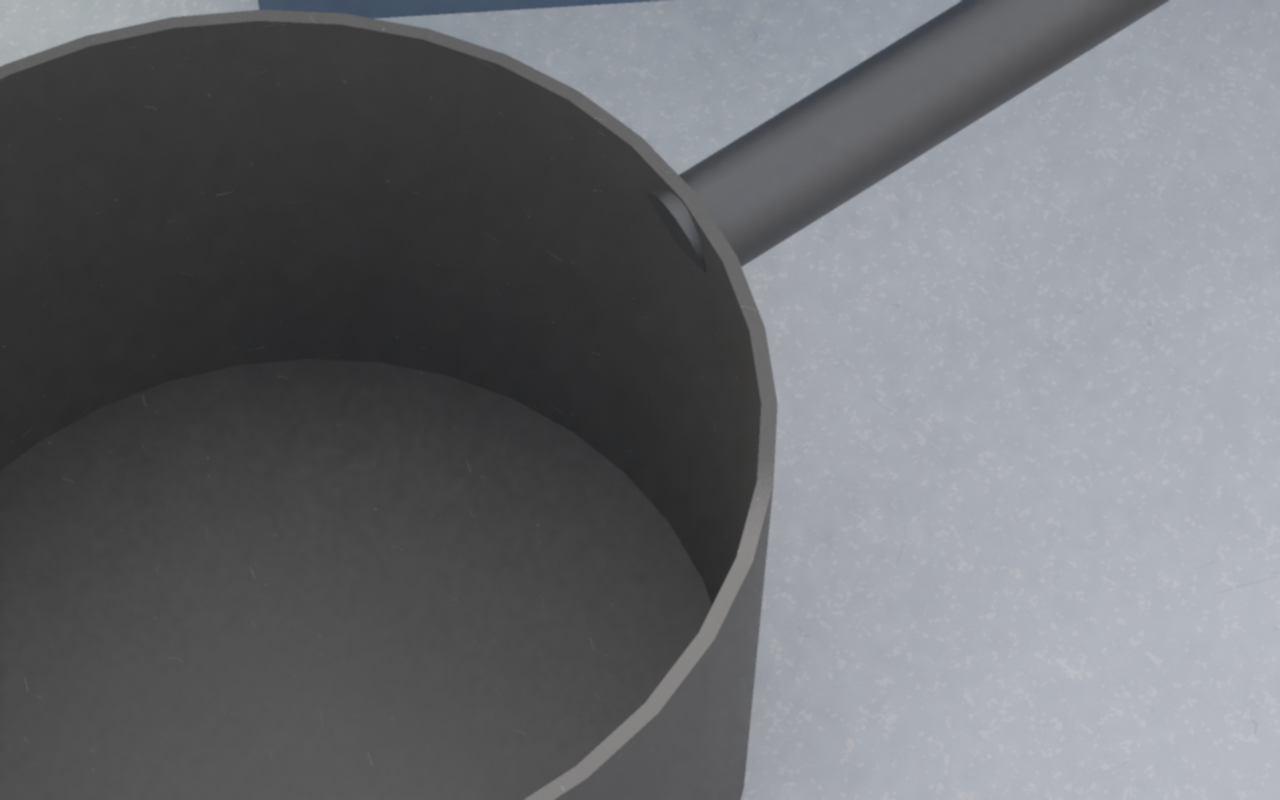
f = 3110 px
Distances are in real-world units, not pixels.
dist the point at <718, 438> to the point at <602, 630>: 0.064 metres
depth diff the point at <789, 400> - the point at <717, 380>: 0.094 metres
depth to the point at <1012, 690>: 0.667 metres
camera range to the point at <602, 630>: 0.672 metres
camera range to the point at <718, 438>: 0.629 metres
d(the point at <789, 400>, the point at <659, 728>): 0.185 metres
